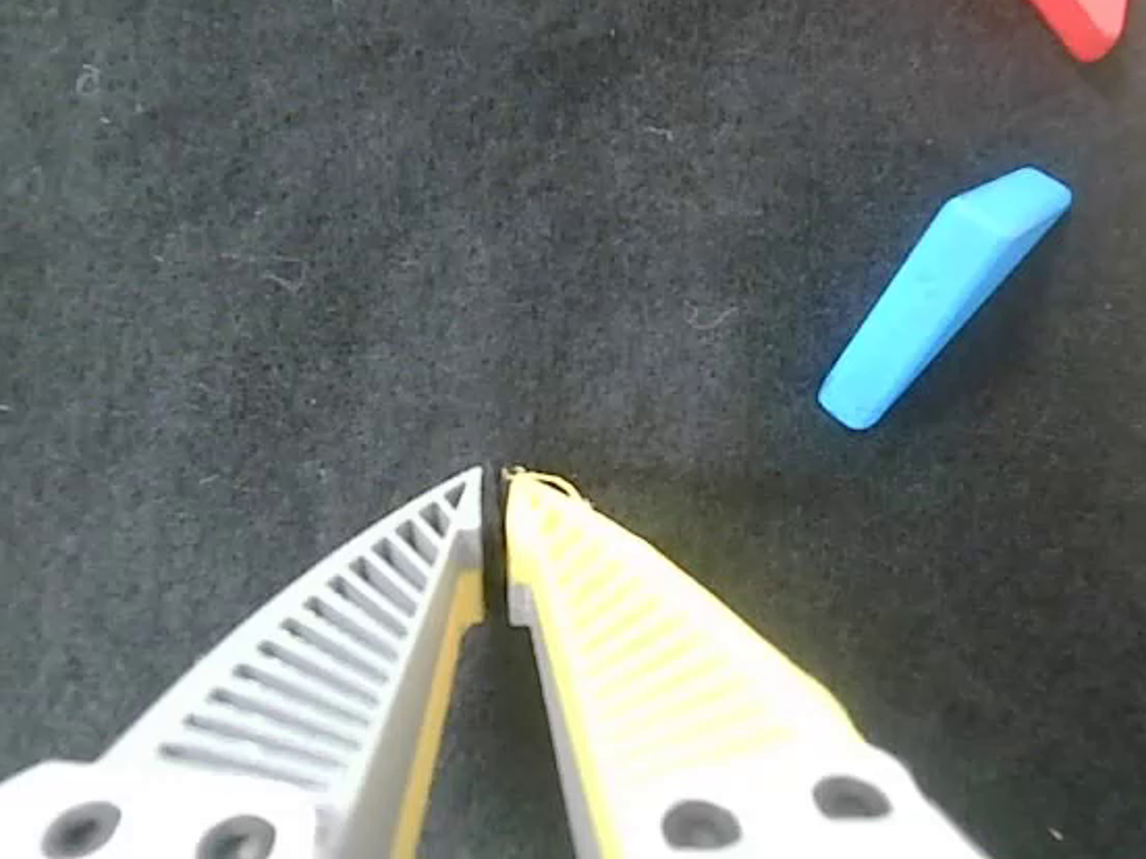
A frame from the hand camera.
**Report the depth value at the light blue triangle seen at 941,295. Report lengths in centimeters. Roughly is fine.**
Approx. 12 centimeters

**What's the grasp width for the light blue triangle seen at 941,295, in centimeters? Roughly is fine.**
Approx. 1 centimeter

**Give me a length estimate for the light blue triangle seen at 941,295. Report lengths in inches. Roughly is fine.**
Approx. 2 inches

